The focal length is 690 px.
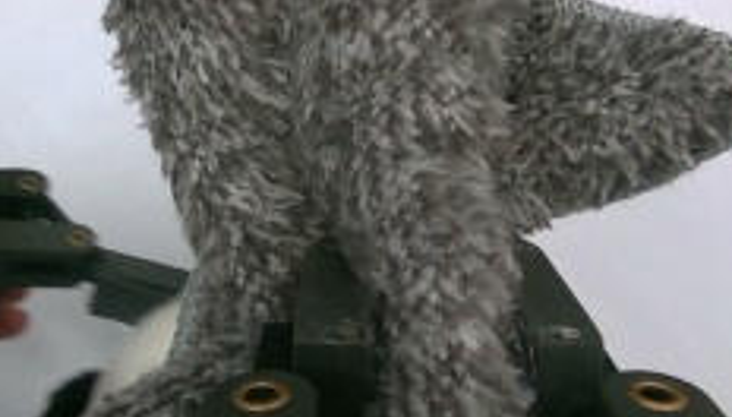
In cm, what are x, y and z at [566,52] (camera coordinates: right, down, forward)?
(3.4, -2.7, 11.9)

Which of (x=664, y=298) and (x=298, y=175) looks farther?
(x=664, y=298)

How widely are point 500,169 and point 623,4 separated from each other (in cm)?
24.9

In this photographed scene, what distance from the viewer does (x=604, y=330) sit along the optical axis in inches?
9.91

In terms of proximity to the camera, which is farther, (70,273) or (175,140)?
(70,273)

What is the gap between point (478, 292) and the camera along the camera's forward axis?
79 mm

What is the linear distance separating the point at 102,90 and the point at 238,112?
10.14 inches

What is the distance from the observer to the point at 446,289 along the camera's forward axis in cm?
7.9

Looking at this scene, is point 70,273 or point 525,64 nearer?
point 525,64

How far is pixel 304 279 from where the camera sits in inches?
3.47

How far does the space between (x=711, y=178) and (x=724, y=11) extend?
82mm

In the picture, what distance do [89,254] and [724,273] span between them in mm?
219

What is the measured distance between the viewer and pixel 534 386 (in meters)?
0.075

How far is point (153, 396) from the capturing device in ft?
0.285

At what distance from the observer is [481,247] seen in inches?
3.23

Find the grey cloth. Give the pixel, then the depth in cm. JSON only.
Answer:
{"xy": [405, 74], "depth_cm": 9.3}

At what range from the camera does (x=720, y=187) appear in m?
0.267

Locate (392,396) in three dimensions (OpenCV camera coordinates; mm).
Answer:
(3, 21, 75)
